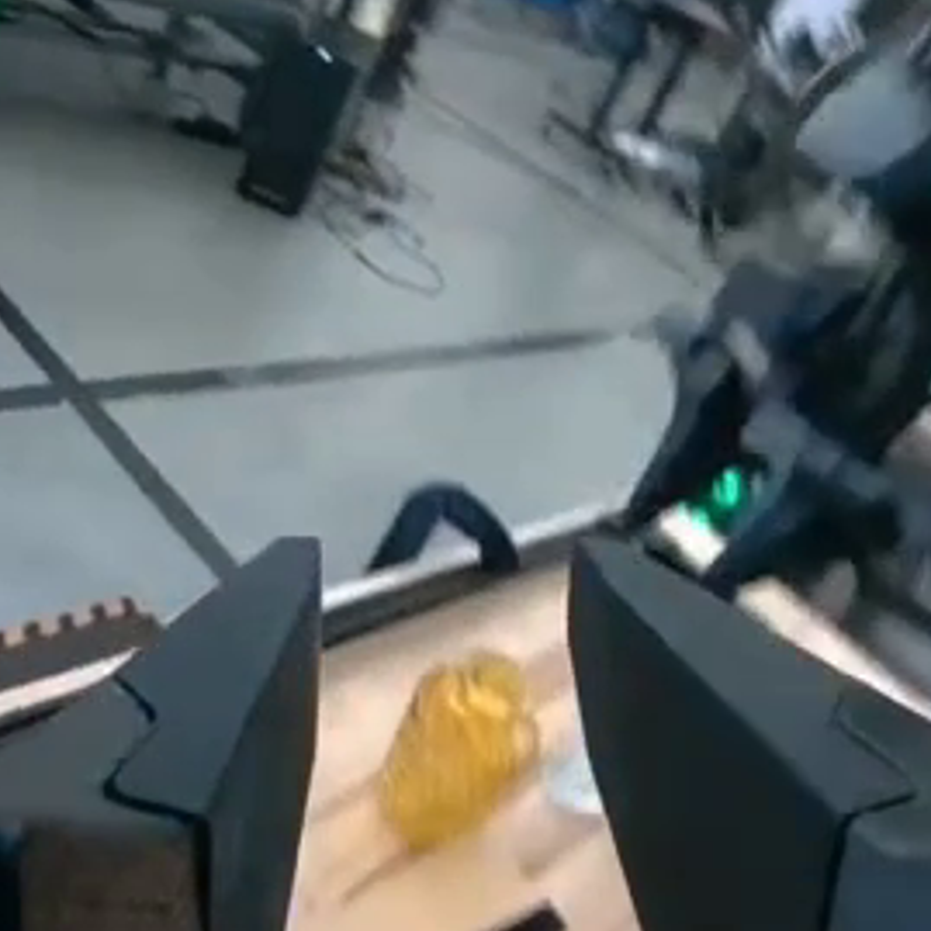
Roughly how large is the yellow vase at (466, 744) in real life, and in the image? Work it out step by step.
True size ~ 11.2 cm
Edges: (424, 845), (504, 657)
Size in the image = sqrt((504 - 424)**2 + (845 - 657)**2) = 204 px
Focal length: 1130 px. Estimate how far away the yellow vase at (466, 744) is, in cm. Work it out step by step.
Distance from the camera = focal length * true size / size in the image = 1130 * 11.2 / 204 = 62.0 cm
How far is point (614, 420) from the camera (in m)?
3.670
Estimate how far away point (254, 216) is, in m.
3.848
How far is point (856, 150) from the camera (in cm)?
42.6
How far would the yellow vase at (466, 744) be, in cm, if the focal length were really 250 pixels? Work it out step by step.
Distance from the camera = focal length * true size / size in the image = 250 * 11.2 / 204 = 13.7 cm
